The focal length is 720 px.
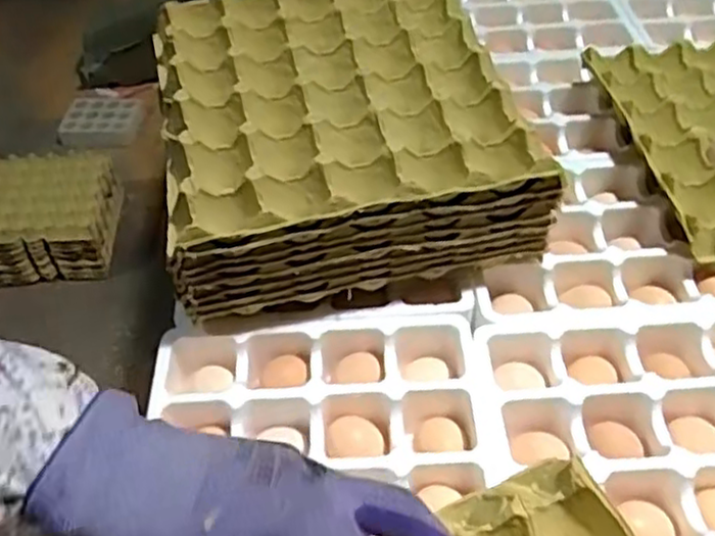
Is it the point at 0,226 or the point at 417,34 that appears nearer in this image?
the point at 417,34

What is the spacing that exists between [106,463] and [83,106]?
6.332ft

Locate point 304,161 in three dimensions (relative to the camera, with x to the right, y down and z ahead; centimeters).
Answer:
(-3.9, -7.9, 53.7)

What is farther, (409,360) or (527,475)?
(409,360)

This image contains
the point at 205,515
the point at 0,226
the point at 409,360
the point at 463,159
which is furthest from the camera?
the point at 0,226

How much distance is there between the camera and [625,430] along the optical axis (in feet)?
1.760

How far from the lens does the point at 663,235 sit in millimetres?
647

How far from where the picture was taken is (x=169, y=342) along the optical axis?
0.569m

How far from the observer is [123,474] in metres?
0.266

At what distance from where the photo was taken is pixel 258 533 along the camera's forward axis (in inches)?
10.23

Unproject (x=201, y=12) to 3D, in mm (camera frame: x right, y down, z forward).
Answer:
(-143, -234, 653)

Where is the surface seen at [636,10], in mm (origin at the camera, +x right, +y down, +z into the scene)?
(344, -317, 886)

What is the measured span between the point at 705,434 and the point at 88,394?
17.94 inches

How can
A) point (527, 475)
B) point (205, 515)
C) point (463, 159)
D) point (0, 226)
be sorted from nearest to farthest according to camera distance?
1. point (205, 515)
2. point (527, 475)
3. point (463, 159)
4. point (0, 226)

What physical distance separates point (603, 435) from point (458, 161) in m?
0.227

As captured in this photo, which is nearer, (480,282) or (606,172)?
(480,282)

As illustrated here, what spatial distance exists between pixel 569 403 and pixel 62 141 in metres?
1.791

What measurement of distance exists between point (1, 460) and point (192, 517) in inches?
2.84

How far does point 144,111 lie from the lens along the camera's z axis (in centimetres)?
199.0

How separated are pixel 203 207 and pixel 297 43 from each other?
196mm

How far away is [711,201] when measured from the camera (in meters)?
0.619

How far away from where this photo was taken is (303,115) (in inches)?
22.32

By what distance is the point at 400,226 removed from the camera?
52.8 centimetres
